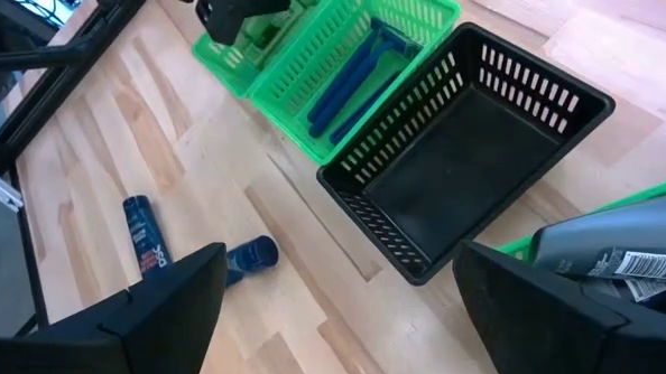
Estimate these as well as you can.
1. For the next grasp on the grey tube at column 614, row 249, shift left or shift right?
Hmm, right.
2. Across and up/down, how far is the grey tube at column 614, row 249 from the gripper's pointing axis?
Shift 12.6 cm right and 2.3 cm down.
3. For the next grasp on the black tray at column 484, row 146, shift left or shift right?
Hmm, right.
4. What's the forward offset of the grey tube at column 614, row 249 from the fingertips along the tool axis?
Roughly 5.0 cm ahead of the tips.
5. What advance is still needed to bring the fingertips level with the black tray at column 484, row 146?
The black tray at column 484, row 146 is 17.8 cm ahead.
